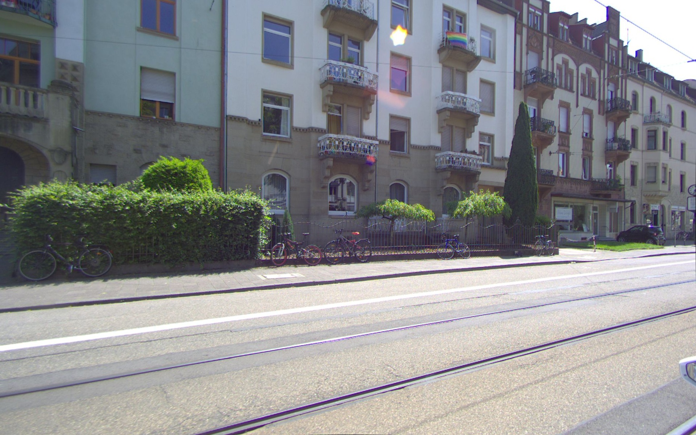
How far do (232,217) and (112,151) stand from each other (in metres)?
7.24

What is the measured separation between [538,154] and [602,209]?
10.5 m

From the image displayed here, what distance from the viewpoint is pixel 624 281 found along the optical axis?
29.9 ft

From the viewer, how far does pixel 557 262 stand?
44.7ft

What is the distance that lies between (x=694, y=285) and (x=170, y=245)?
43.7 feet

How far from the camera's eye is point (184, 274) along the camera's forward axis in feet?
28.7

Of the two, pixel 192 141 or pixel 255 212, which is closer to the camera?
pixel 255 212

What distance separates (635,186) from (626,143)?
18.4 feet

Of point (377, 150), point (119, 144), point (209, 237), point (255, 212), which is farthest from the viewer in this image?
point (377, 150)

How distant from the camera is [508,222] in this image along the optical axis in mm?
18147

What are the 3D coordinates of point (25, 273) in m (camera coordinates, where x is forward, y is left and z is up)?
(7.91, 7.21, -1.14)

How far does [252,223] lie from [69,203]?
4410 millimetres

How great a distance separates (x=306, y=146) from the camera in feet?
58.4

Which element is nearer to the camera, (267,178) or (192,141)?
(192,141)

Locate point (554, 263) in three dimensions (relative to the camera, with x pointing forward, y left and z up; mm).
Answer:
(13202, -7554, -1545)

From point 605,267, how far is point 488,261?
12.4 feet

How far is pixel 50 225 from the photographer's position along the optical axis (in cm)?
839

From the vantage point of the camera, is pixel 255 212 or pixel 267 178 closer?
pixel 255 212

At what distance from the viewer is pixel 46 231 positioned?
8.24 m

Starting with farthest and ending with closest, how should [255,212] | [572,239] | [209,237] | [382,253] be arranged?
1. [572,239]
2. [382,253]
3. [255,212]
4. [209,237]

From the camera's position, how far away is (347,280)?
8773 mm

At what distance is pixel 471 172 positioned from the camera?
22414 mm

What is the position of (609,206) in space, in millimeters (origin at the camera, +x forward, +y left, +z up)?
(31919, -23167, 1178)
